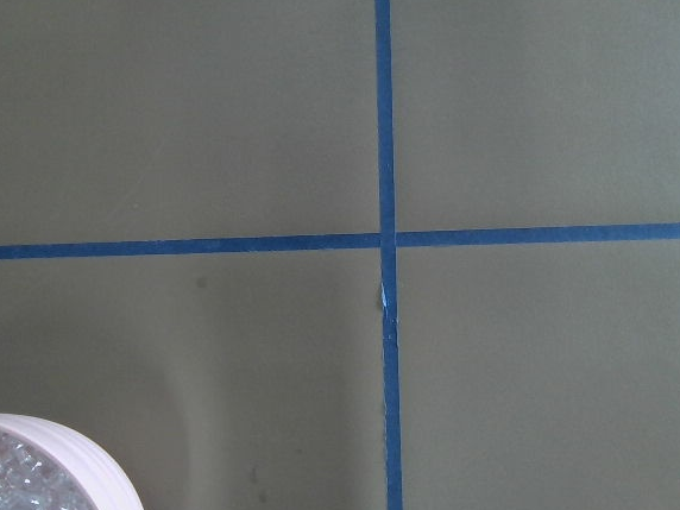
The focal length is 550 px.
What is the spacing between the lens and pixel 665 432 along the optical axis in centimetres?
34.8

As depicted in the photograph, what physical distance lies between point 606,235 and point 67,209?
1.223ft

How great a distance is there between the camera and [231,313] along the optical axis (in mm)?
380

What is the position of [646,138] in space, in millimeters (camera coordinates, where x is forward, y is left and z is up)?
(355, -198, 75)

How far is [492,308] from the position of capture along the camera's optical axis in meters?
0.36

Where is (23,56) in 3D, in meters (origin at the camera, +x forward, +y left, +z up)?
(0.405, 0.236, 0.148)

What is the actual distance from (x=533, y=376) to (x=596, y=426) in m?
0.05

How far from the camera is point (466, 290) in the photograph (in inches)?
14.32

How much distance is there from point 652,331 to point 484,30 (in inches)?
8.85

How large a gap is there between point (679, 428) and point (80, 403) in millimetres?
399

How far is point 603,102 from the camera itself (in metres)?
0.36

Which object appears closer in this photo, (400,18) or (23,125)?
(400,18)

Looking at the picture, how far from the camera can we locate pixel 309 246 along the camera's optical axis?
1.235 feet

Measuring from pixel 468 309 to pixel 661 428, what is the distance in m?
0.14

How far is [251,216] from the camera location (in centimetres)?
38.1

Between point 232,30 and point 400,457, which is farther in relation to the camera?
point 232,30

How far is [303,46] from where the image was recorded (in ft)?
1.25

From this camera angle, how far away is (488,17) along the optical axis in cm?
36.9

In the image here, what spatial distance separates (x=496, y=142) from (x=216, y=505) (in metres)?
0.31

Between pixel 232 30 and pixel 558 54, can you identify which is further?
pixel 232 30

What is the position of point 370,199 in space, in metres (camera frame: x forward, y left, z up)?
(0.373, -0.021, 0.038)
